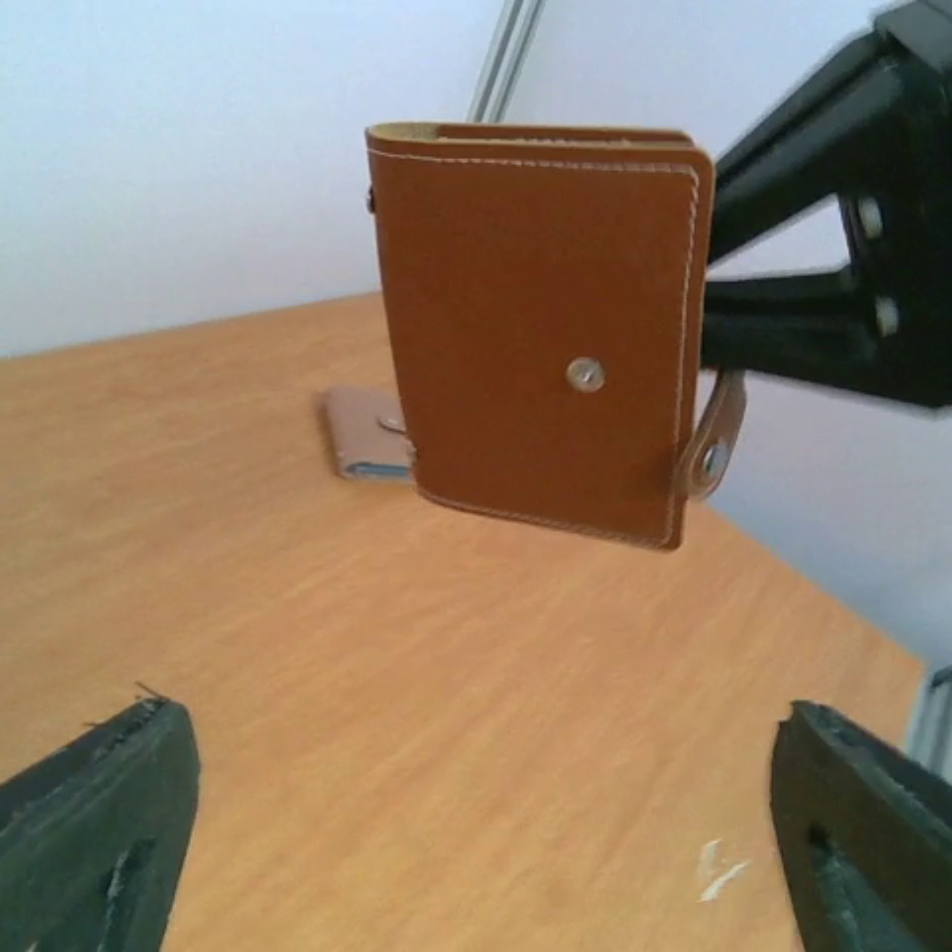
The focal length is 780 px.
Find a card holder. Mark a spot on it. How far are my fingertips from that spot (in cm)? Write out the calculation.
Where the fingertips would meet: pixel (482, 745), depth ≈ 9.5 cm
Card holder: pixel (548, 328), depth ≈ 17.2 cm
Forward = object depth - fingertip depth = 17.2 - 9.5 = 7.7 cm
Right of the fingertips ≈ 1.5 cm
Down from the fingertips ≈ -6.5 cm
Straight-line distance = √(forward² + right² + down²) = √(7.7² + 1.5² + (-6.5)²) = 10.2 cm
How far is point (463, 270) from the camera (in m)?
0.17
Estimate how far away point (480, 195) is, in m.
0.16
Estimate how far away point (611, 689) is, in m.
0.56
